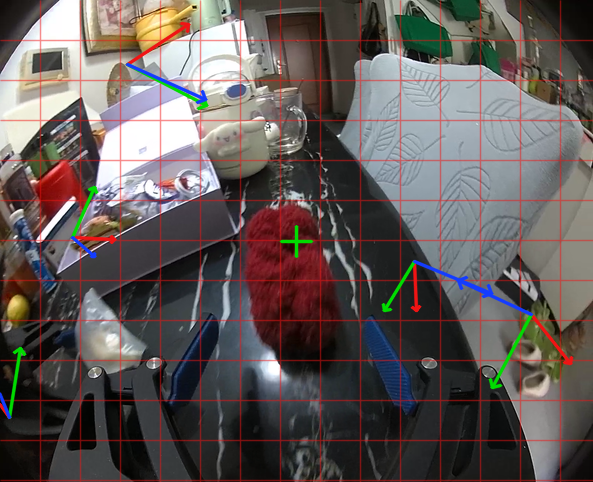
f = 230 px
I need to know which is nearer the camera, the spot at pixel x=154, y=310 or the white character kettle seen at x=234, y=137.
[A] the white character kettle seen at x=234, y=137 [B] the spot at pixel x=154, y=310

[B]

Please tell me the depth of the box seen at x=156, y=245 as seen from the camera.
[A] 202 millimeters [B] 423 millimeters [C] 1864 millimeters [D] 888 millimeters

[A]

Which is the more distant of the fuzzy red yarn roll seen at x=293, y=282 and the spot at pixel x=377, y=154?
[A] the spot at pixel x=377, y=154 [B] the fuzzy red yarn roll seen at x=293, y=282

[A]

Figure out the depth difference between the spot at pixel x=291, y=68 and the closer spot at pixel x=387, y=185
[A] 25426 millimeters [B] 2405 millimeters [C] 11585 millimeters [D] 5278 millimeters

[B]

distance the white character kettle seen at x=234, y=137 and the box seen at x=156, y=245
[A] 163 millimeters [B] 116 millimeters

[A]

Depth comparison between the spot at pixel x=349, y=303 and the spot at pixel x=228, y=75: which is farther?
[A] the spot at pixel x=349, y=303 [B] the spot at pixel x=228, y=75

[B]

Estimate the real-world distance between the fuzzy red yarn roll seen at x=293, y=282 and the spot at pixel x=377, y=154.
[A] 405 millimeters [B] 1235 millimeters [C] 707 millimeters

[A]

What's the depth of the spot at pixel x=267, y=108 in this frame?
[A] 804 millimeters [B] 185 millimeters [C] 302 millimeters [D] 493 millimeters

[C]

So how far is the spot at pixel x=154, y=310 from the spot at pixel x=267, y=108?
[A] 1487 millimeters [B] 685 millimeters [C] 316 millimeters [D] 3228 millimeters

[C]

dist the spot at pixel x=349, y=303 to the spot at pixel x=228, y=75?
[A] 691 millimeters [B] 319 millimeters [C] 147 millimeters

[B]

